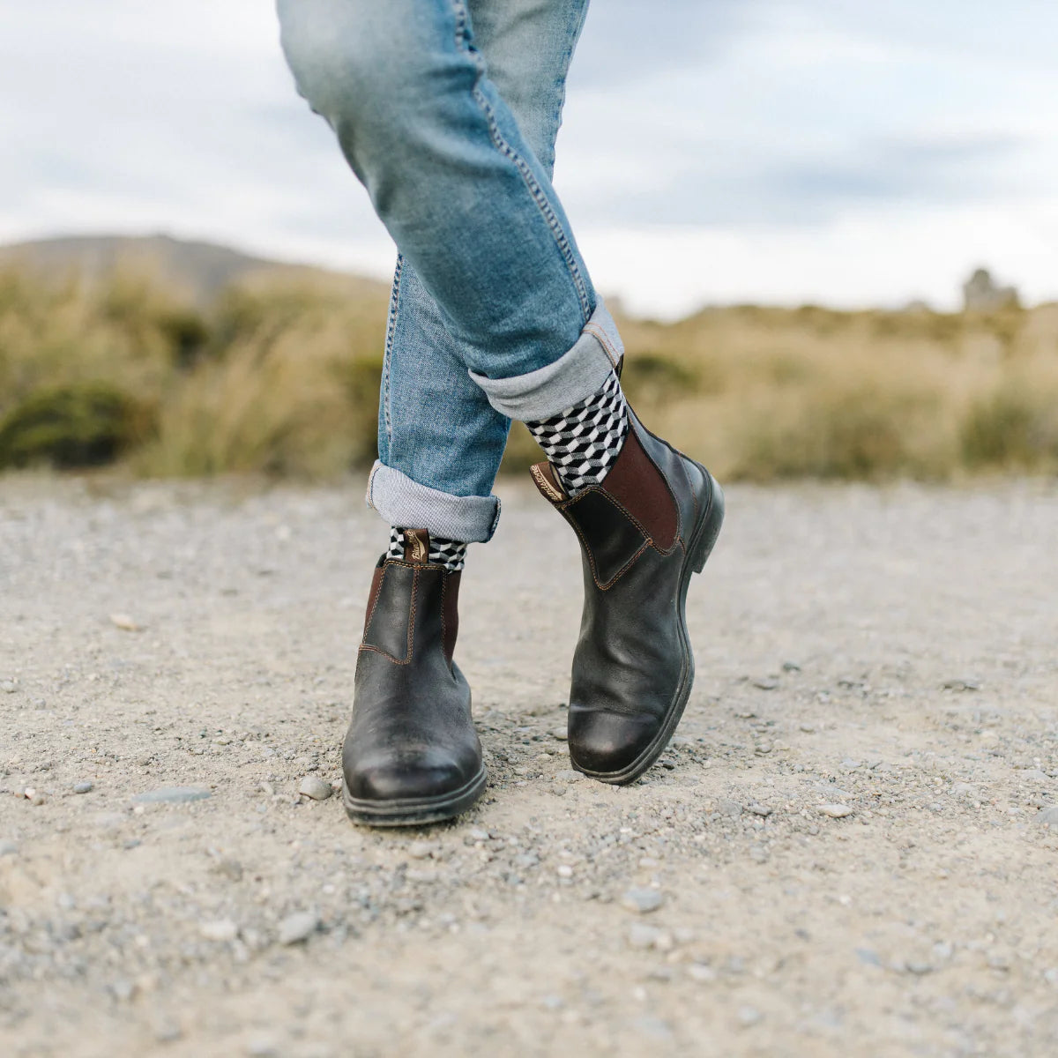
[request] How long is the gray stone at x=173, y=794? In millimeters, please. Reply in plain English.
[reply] Best guess, 57 mm.
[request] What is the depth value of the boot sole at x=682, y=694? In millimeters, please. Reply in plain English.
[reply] Somewhere near 1262 mm.
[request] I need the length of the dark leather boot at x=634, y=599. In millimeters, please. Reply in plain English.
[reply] I'd guess 281 mm.
